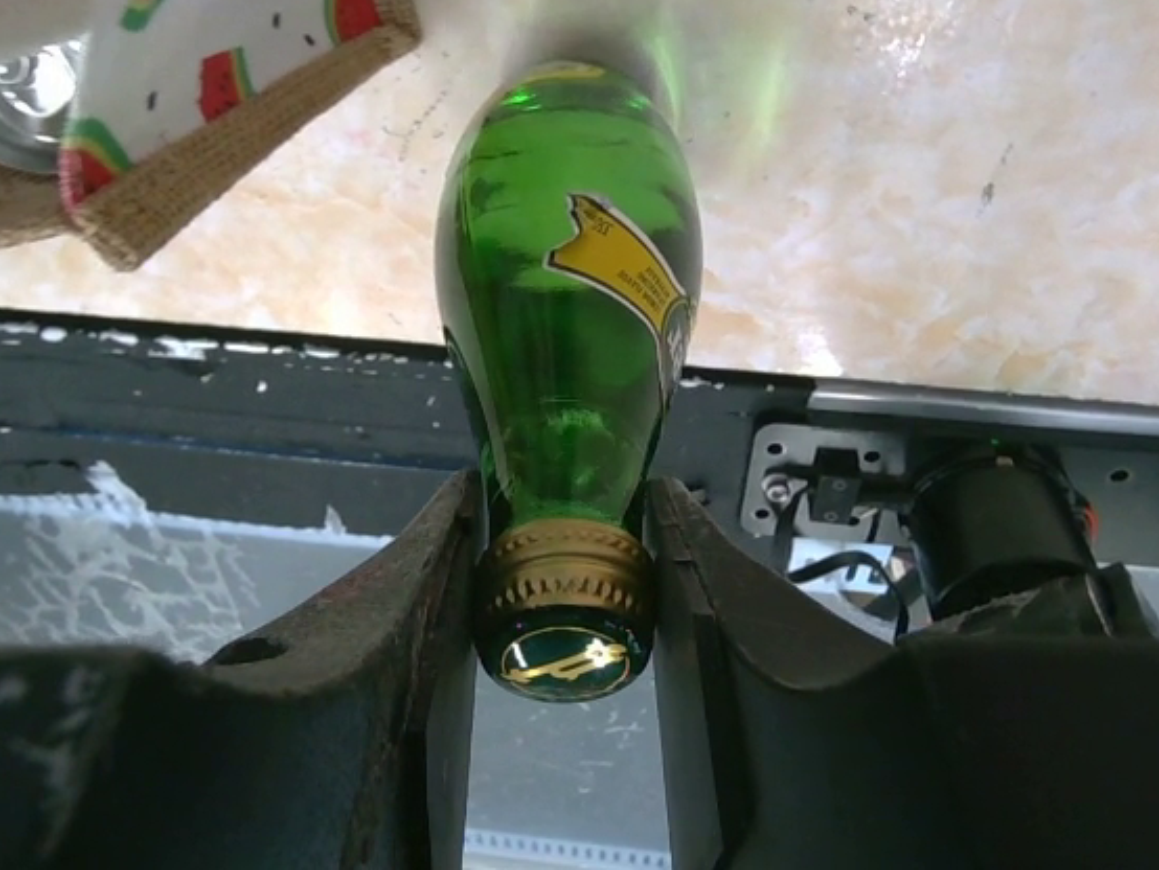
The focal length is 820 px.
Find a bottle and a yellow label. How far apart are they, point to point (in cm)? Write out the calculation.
Bottle: pixel (565, 247), depth ≈ 15.8 cm
Yellow label: pixel (607, 254), depth ≈ 15.9 cm
Difference across the image ≈ 0.8 cm
Depth difference = 15.9 - 15.8 = 0.1 cm
Total distance = √(difference across the image² + depth difference²) = √(0.8² + 0.1²) = 0.8 cm
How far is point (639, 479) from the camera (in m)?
0.142
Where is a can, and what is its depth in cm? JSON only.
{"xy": [3, 111], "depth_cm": 17.1}
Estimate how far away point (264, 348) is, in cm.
35.5
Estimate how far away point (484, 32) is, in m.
0.261
